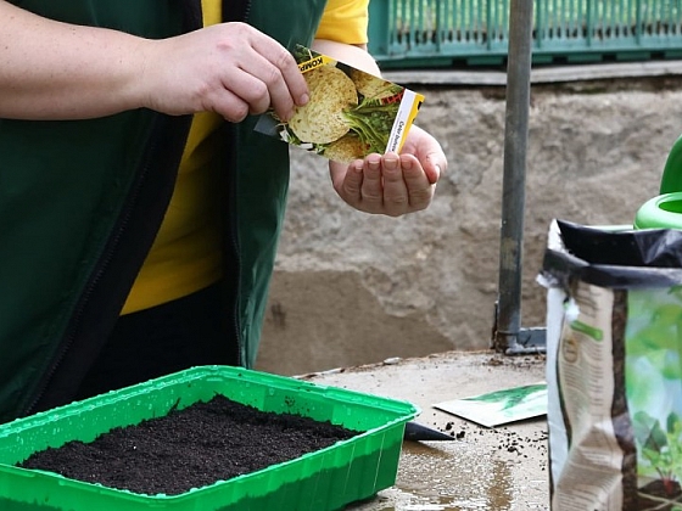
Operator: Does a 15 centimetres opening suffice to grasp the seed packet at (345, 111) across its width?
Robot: Yes.
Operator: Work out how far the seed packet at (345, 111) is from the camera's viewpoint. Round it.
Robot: 155 centimetres or so.
